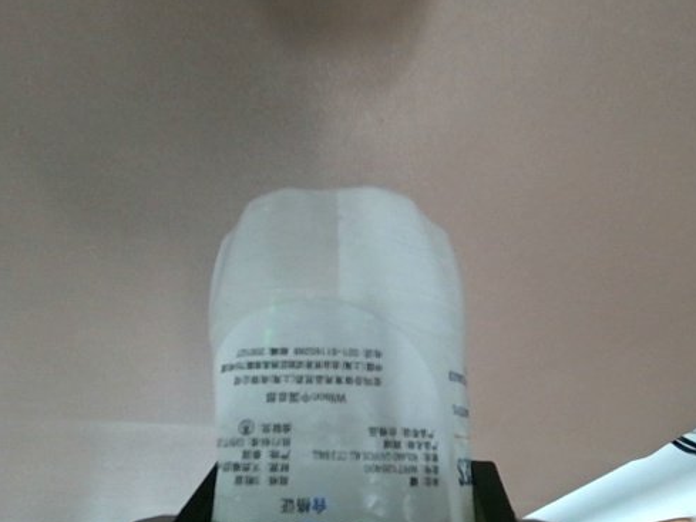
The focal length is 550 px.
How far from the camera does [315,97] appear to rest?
0.742ft

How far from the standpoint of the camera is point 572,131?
23.7 cm

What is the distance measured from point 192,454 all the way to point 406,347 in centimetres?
50.3

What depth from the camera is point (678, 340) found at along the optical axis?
38.9 cm

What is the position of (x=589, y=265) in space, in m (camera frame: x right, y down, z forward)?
(0.143, 0.002, 0.315)

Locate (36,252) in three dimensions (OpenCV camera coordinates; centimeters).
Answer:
(-16.5, -0.4, 30.4)

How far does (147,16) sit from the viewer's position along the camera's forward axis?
20.1 centimetres

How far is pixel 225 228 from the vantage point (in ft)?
0.95

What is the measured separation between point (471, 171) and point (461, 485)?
0.548 ft

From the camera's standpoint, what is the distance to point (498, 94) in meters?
0.22

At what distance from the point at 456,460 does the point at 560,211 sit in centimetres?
19.0

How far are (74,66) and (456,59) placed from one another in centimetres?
14.2

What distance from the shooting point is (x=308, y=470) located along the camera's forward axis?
11.1cm

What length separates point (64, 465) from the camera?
1.913ft

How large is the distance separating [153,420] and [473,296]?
0.32 meters

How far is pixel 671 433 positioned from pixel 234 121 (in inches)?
22.08

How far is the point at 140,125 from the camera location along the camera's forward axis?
0.24 meters

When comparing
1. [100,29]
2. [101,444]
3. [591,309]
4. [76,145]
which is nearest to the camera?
[100,29]

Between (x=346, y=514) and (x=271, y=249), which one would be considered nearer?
(x=346, y=514)

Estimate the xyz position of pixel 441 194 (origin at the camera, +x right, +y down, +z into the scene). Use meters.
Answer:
(0.046, -0.032, 0.269)

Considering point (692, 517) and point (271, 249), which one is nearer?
point (271, 249)

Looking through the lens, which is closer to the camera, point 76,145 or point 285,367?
point 285,367

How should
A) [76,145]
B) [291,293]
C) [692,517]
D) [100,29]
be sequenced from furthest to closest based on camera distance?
[692,517] → [76,145] → [100,29] → [291,293]
